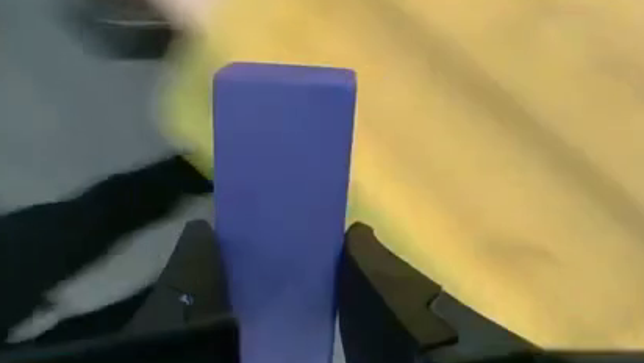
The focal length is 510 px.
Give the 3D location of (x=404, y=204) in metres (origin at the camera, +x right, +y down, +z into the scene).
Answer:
(0.045, 0.012, 0.288)

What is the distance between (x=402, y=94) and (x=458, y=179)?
0.174ft

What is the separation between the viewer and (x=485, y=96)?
0.850ft

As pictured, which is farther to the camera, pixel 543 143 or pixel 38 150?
pixel 38 150

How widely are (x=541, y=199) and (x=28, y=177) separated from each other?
182.2cm

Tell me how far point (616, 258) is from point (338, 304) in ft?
0.676

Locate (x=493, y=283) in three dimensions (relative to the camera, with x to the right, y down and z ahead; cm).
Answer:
(8.9, 5.3, 27.9)

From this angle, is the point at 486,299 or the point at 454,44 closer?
the point at 454,44

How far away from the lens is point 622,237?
250 mm

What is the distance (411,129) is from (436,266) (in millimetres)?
77

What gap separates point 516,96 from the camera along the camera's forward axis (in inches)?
9.97

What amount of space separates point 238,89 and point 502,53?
20.1 cm

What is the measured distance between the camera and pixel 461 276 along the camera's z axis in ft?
0.933

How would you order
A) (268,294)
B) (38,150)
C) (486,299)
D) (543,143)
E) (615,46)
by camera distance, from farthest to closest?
(38,150) → (486,299) → (543,143) → (615,46) → (268,294)

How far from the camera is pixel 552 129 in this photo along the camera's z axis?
0.251m

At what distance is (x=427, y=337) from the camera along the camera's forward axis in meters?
0.065

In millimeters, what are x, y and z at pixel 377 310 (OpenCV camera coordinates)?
(8, 19, 76)

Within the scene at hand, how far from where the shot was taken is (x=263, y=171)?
0.090m

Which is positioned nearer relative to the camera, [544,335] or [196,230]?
[196,230]

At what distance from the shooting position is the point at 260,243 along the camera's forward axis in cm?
9.5

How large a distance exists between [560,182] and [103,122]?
1.452 m

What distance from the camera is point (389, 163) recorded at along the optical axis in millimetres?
286

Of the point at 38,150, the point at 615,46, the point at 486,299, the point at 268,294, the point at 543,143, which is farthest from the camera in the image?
the point at 38,150
